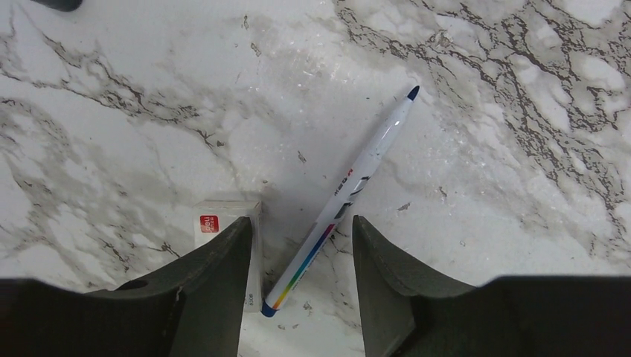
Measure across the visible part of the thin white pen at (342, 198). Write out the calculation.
Actual span ≈ 13.6 cm
Edge pixels: (262, 314), (419, 87)
Span in the image = √((419 − 262)² + (314 − 87)²) = 276 px
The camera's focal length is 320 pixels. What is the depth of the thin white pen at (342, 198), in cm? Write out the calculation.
Distance from the camera = focal length × actual span ÷ span in the image = 320 × 13.6 ÷ 276 = 15.8 cm
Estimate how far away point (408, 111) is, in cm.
14.7
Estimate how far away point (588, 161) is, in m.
0.14
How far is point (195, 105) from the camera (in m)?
0.15
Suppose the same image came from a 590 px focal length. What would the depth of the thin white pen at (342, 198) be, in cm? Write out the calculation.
Distance from the camera = focal length × actual span ÷ span in the image = 590 × 13.6 ÷ 276 = 29.1 cm
